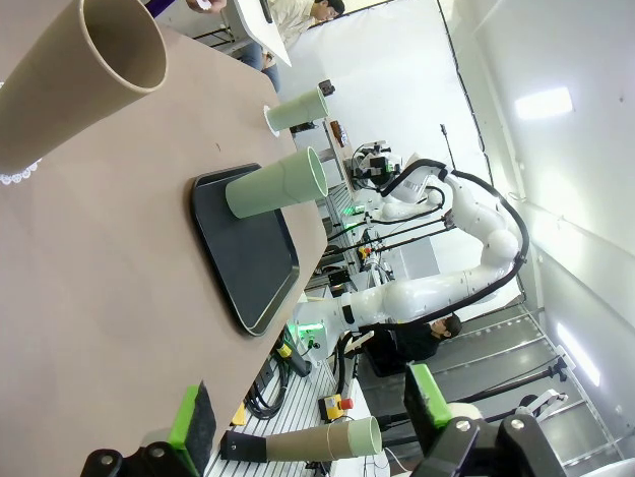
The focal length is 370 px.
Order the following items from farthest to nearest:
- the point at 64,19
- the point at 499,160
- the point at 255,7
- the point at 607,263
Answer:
the point at 499,160 > the point at 607,263 > the point at 255,7 > the point at 64,19

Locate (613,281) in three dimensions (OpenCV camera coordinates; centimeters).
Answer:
(237.6, 32.8, 226.7)

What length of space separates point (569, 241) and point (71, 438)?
11.954 feet

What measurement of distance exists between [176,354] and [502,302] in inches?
153.96

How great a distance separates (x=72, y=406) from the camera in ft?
0.713

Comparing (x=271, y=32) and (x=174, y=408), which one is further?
(x=271, y=32)

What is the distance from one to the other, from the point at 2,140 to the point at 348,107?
3.379 metres

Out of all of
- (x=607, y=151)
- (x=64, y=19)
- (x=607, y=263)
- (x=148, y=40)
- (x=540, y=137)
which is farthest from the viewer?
(x=540, y=137)

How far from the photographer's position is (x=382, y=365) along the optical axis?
307.5 centimetres

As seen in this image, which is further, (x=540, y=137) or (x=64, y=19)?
(x=540, y=137)

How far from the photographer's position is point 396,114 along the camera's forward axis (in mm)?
3321

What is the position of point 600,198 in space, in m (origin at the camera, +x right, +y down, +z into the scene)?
(2.200, -0.318, 2.252)

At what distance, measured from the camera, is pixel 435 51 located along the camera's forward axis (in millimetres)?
3116

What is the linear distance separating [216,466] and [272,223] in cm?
50.6

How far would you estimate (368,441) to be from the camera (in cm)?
64.4

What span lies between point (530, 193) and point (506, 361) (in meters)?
1.737

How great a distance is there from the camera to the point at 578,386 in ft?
8.811

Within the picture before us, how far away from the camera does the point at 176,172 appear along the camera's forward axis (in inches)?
18.71

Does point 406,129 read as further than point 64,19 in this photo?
Yes

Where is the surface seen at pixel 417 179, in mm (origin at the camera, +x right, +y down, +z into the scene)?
(322, -191, 1154)

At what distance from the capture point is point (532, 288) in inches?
146.08

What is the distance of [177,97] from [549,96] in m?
3.122

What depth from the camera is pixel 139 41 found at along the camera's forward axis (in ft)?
0.686
